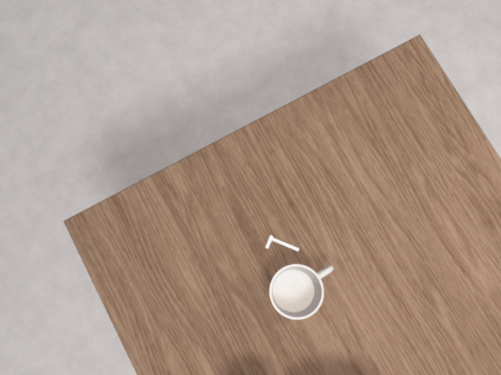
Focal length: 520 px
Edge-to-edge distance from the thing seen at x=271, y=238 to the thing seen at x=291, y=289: 27mm
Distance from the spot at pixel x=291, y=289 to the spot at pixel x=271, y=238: 95mm
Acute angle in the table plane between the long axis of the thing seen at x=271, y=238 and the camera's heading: 64 deg
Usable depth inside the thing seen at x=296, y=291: 73mm
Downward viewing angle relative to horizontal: 80 deg
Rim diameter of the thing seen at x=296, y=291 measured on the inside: 81mm
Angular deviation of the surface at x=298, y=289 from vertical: 90 deg
